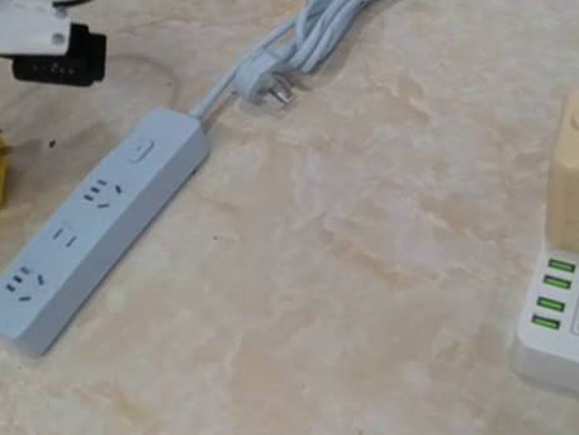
Point to a power strip.
(95,228)
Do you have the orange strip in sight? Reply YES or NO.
NO
